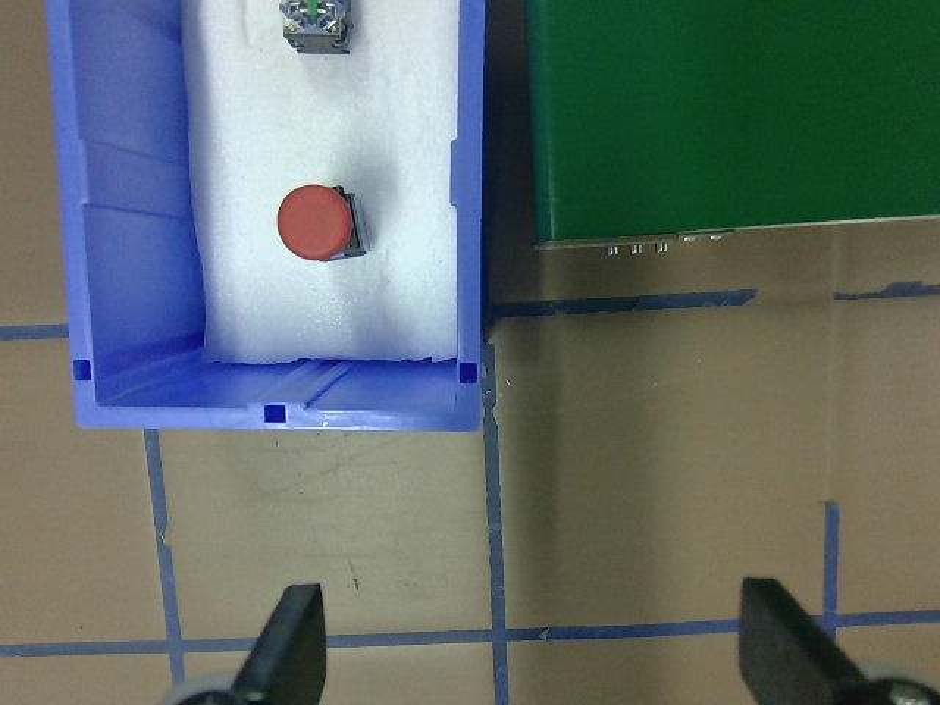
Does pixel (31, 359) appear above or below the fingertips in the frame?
above
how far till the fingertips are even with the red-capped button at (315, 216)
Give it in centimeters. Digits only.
21.0
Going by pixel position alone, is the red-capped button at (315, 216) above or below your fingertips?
above
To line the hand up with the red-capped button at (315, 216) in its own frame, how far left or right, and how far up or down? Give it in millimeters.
left 96, up 109
